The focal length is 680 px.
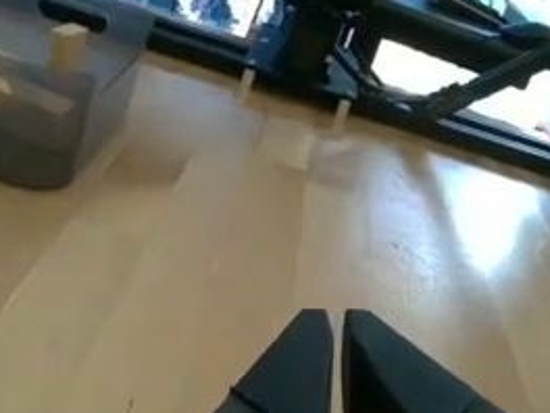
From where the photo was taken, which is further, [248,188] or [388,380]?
[248,188]

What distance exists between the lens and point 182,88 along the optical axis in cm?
66.5

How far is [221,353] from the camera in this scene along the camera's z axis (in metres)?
0.34

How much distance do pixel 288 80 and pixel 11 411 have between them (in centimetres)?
51.5

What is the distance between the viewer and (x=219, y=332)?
0.36 m

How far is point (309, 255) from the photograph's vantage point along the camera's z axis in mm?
456

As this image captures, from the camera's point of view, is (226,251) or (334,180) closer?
(226,251)

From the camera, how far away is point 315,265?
0.45m

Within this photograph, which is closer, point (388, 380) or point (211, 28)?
point (388, 380)

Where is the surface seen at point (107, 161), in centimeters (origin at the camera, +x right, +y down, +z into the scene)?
(-12.1, -3.2, 48.8)

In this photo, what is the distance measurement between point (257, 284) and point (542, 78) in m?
0.54

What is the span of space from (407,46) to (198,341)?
0.87 meters

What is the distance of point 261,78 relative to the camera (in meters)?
0.73

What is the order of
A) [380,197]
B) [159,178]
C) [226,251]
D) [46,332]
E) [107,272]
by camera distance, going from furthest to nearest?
[380,197]
[159,178]
[226,251]
[107,272]
[46,332]

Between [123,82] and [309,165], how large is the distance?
0.17 m

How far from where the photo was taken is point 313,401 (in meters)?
0.07

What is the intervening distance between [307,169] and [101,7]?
0.22 m

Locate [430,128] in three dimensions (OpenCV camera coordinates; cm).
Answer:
(17.3, -8.7, 75.3)

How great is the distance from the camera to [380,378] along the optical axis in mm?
79

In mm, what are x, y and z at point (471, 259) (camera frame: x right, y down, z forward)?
(154, 42, 526)

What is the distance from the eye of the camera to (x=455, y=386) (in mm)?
77

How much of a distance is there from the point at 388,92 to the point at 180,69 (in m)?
0.23

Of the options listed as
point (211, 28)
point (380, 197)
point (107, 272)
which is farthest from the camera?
point (211, 28)
